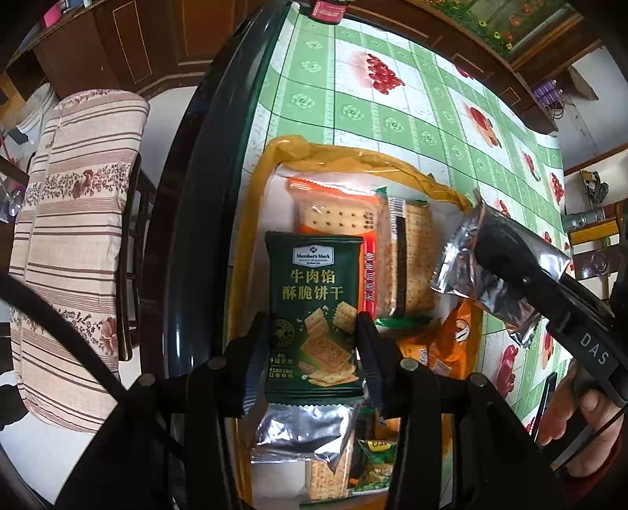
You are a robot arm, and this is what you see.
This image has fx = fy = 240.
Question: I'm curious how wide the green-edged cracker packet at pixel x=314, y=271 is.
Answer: 41 mm

